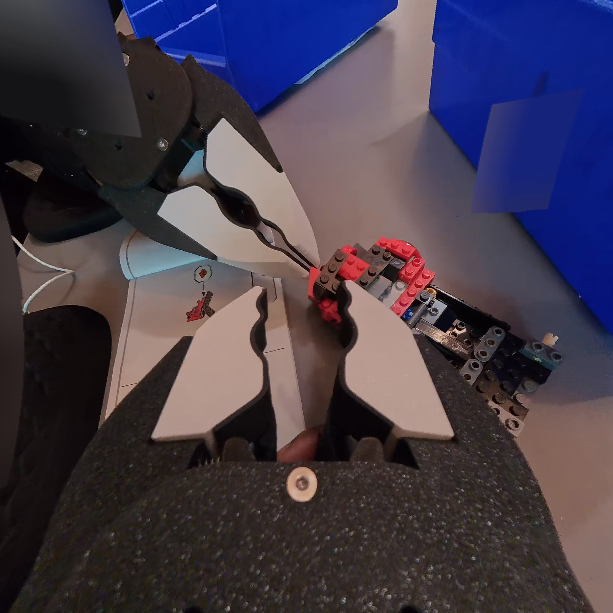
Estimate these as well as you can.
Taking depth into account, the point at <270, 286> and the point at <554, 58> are 18.8 centimeters apart.
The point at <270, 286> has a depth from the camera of 19.1 centimeters.
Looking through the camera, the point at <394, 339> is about 9.1 centimeters away.
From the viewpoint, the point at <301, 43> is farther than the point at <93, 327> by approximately 9.0 centimeters.
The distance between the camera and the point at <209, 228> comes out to 14.4 centimeters.
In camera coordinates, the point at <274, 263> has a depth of 14.8 centimeters.
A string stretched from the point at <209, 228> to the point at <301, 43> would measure 28.8 centimeters.
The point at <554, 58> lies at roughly 12.0 centimeters from the camera.
